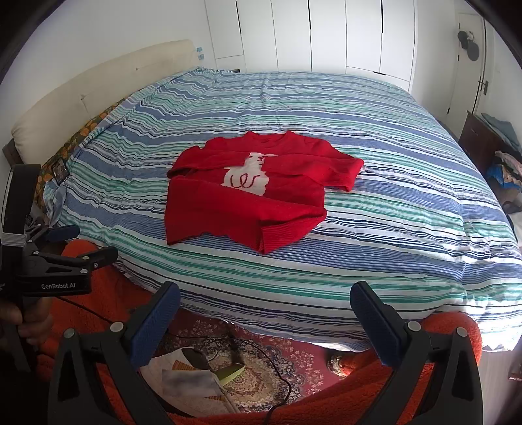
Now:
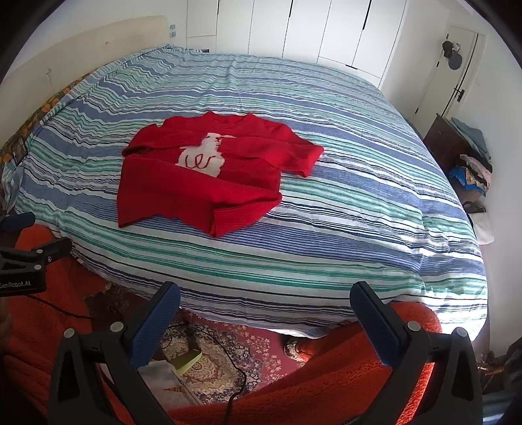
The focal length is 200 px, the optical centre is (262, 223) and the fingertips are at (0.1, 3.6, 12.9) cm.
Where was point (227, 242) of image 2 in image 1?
[275, 258]
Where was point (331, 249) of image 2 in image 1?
[376, 262]
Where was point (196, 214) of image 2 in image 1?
[244, 232]
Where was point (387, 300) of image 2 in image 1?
[430, 311]
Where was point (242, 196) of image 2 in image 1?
[288, 213]
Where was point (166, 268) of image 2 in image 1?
[215, 284]
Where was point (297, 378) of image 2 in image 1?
[338, 389]
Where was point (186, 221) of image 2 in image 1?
[234, 239]
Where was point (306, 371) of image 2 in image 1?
[347, 383]
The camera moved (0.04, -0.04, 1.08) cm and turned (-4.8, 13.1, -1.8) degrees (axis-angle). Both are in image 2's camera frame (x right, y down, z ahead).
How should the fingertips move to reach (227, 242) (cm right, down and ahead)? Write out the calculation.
Match in image 1: (275, 258)
Lens distortion: small
Without the rotation = (275, 258) rotated by (4.8, -13.1, 1.8) degrees = (228, 241)
Disparity in x = 228 − 227 = 1 px, too small to triangulate
Depth by eye ≈ 31.3 cm
Right of the camera = (x − centre x) × depth / focal length = (227 − 262) × 31.3 / 200 = -5.5 cm
Down from the camera = (y − centre y) × depth / focal length = (242 − 223) × 31.3 / 200 = 3.0 cm
Offset = (right, down, depth) − fingertips = (-5.5, 3.0, 31.3) − (0.1, 3.6, 12.9) = (-5.6, -0.6, 18.4) cm
Would the fingertips close on that exact spot? no
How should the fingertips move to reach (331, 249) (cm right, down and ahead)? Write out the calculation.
Match in image 1: (376, 262)
Lens distortion: too large to triangulate
Depth by eye ≈ 32.5 cm
Right of the camera ≈ 11.7 cm
Down from the camera ≈ 4.5 cm
Offset = (right, down, depth) − fingertips = (11.7, 4.5, 32.5) − (0.1, 3.6, 12.9) = (11.6, 0.9, 19.6) cm
Would the fingertips close on that exact spot? no
